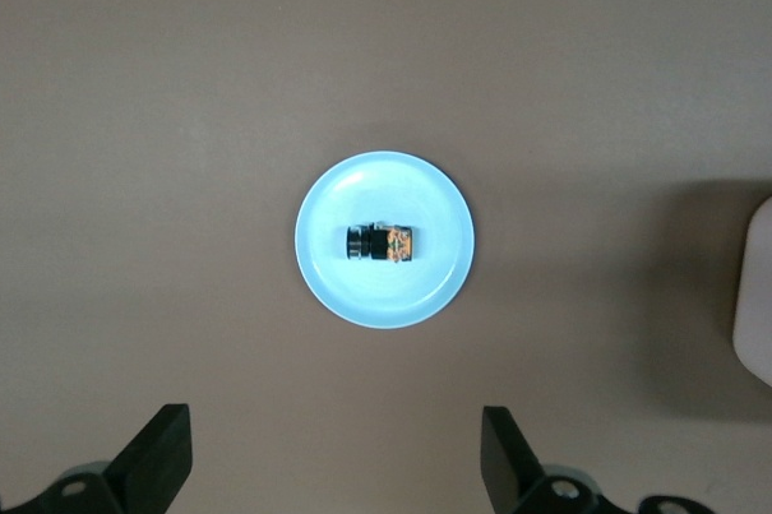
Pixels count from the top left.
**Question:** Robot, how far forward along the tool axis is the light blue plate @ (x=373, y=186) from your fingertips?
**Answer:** 362 millimetres

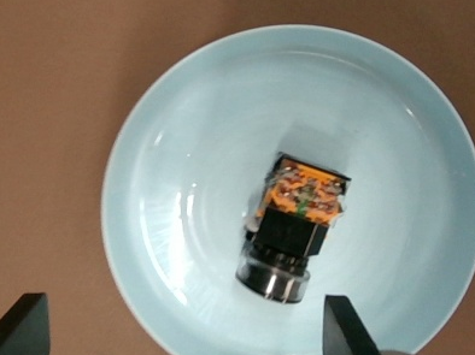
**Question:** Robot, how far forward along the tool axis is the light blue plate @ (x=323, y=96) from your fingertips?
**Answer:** 75 millimetres

